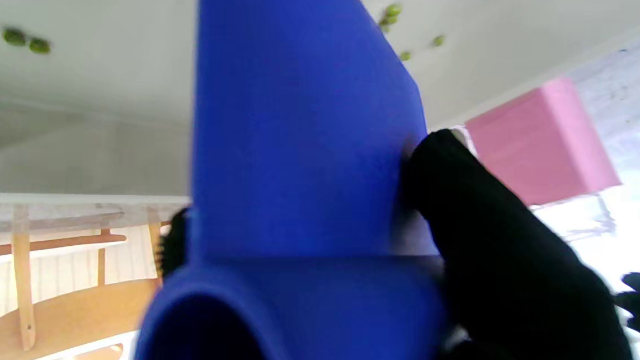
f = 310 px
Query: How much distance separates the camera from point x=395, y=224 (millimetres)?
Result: 85 mm.
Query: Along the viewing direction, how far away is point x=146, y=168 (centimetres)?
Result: 18.0 cm.
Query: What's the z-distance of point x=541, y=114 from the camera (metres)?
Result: 0.189 m.
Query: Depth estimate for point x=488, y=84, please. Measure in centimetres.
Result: 16.8 cm.
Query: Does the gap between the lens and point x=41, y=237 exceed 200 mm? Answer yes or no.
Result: Yes.
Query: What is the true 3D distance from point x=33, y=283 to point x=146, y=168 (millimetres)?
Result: 245 mm.
